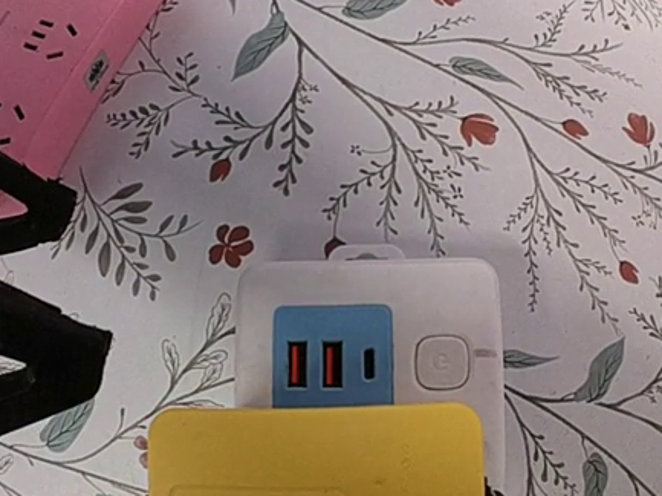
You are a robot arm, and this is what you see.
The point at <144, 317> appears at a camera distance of 0.181m.
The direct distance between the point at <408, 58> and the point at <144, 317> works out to 0.147m.
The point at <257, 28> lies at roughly 0.216m from the camera.
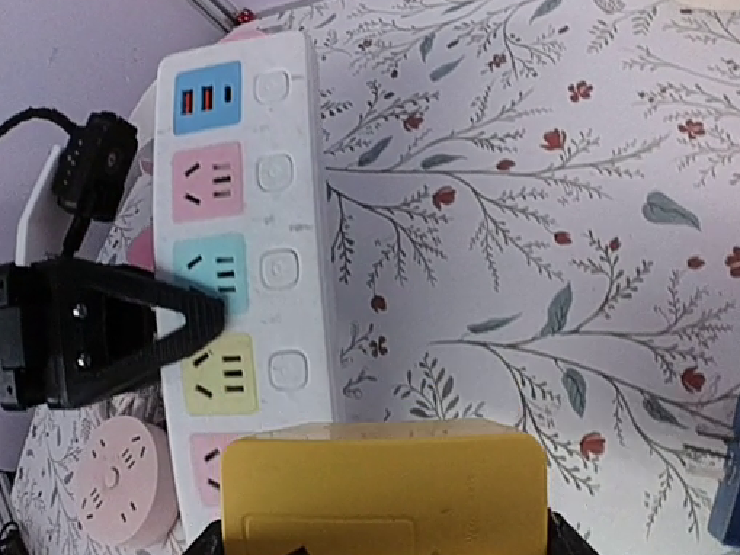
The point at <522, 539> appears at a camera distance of 0.071m.
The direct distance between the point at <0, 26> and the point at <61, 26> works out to 0.082m.
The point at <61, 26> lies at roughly 0.487m from the camera.
